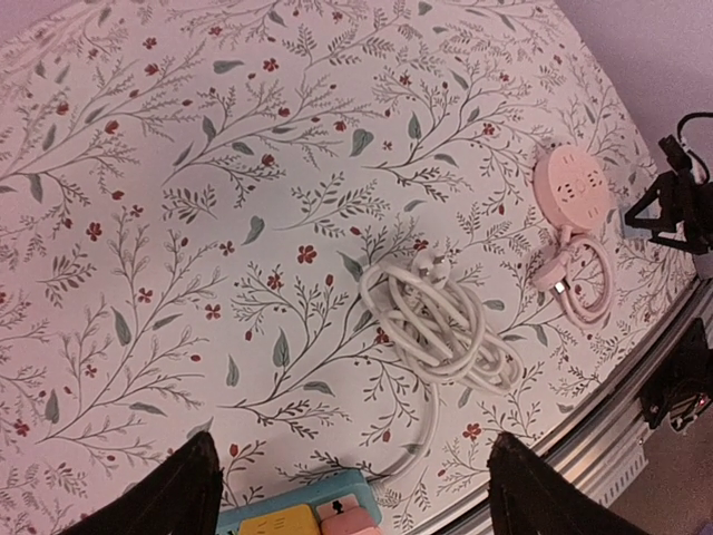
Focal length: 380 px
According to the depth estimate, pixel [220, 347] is 30 cm from the camera.
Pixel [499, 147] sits 38 cm from the camera.
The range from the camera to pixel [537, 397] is 35 cm.
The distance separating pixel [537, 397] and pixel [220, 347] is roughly 31 cm.
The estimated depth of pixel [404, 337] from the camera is 29 cm.
